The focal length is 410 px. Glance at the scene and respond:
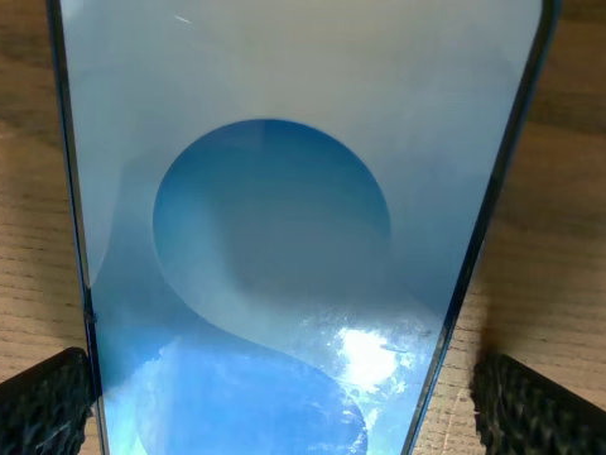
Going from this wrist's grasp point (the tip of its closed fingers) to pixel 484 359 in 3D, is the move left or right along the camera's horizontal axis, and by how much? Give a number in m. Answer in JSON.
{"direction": "right", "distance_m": 0.046}

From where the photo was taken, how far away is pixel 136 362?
0.093m

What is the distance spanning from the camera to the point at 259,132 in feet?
0.238

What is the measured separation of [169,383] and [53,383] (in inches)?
0.96

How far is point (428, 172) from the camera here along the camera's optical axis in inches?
3.00

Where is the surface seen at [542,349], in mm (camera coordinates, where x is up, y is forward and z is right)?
(-28, 94, 54)

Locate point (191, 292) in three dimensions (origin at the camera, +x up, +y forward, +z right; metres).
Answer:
(-0.014, 0.085, -0.023)

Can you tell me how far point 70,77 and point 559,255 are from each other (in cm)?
10.0

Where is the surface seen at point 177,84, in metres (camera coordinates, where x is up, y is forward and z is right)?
(0.025, 0.070, -0.022)

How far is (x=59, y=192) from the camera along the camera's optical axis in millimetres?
81

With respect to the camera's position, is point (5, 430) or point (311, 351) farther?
point (311, 351)

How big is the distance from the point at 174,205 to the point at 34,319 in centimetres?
5.0

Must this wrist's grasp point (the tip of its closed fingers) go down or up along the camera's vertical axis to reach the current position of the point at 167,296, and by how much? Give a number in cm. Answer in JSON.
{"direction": "up", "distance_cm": 1.9}

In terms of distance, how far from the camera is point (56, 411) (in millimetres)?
81

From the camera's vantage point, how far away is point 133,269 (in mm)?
84

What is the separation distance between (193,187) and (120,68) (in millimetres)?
24

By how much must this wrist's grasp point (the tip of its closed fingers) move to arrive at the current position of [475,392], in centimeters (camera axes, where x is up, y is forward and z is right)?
(-0.6, 0.5, 4.6)

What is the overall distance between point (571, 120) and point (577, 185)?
0.50 inches

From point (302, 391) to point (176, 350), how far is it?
30 mm

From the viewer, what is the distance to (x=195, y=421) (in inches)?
3.86

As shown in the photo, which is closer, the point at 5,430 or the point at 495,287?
the point at 5,430

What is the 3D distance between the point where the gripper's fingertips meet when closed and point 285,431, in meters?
0.016

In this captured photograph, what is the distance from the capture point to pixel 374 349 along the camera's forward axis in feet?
0.298

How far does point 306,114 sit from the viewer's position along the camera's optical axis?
7.1 centimetres

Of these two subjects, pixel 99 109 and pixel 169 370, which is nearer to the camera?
pixel 99 109
